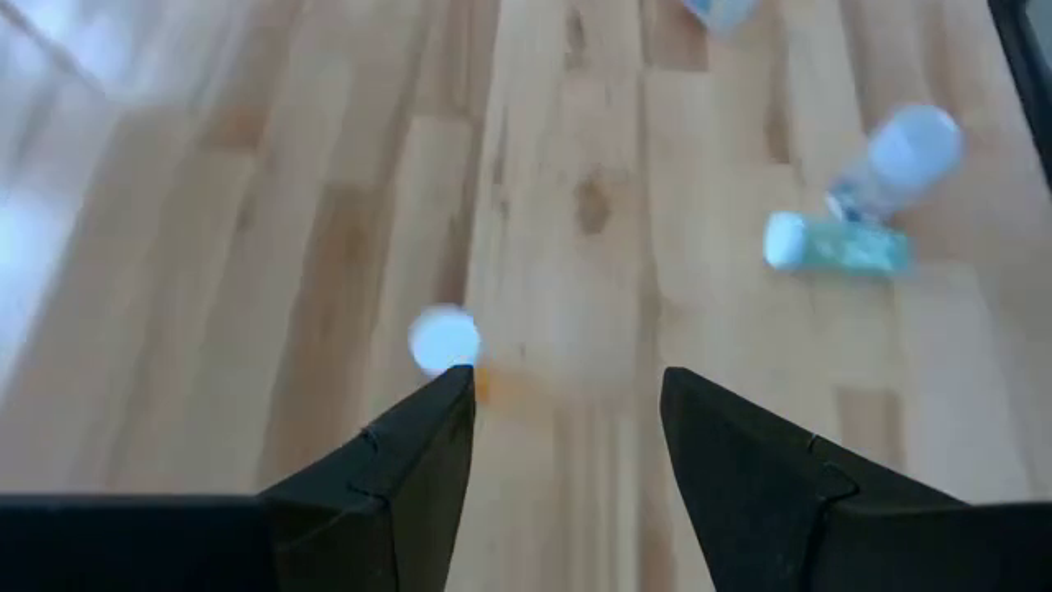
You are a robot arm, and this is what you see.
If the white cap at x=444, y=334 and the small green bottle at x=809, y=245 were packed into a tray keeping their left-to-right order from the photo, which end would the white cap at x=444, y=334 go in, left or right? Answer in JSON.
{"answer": "left"}

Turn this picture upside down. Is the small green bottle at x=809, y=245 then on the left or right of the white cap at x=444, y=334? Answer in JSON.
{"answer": "left"}

